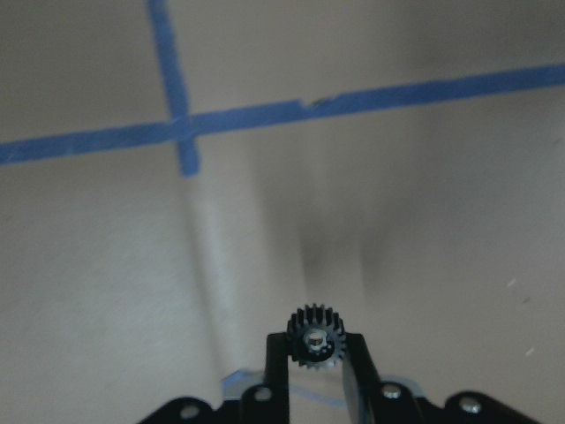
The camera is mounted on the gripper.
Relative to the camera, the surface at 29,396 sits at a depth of 8.0 in.
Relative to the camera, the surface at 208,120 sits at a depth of 7.3 in.
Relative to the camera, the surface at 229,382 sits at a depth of 8.1 in.
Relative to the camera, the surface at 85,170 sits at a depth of 7.3 in.
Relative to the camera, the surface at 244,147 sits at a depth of 7.4 in.
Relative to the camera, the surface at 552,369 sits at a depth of 8.5 in.
